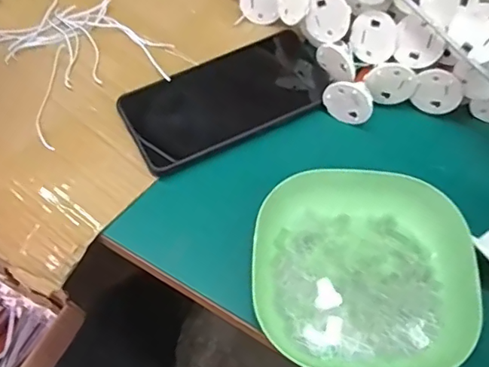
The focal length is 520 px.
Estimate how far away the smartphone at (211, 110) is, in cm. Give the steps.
Edge pixels: (134, 139), (315, 58)
Physical span across the view ≈ 15.8 cm
Span in the image = √((315 - 134)² + (139 - 58)²) = 198 px
Depth = focal length · physical span / span in the image = 520 · 15.8 / 198 = 41.5 cm
